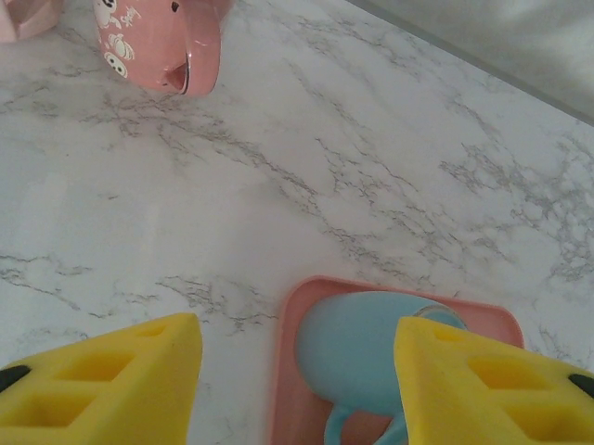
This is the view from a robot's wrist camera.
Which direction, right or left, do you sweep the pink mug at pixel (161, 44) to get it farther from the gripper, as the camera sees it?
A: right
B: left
B

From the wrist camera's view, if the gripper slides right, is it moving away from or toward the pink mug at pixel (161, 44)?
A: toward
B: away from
B

